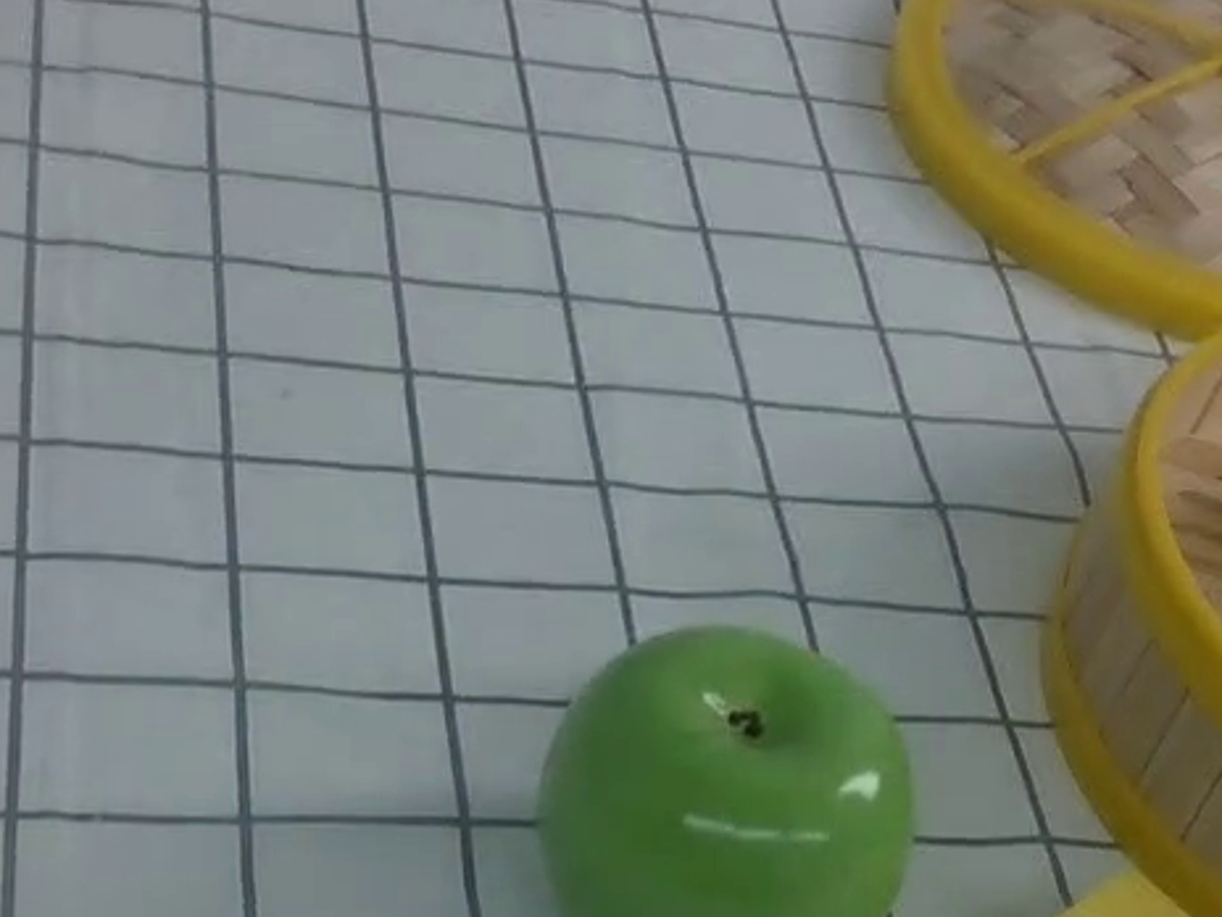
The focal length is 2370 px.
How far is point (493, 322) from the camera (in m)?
0.661
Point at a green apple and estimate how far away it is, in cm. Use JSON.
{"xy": [728, 757], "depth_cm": 47.6}
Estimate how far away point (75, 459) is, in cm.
58.5
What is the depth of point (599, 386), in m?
0.655
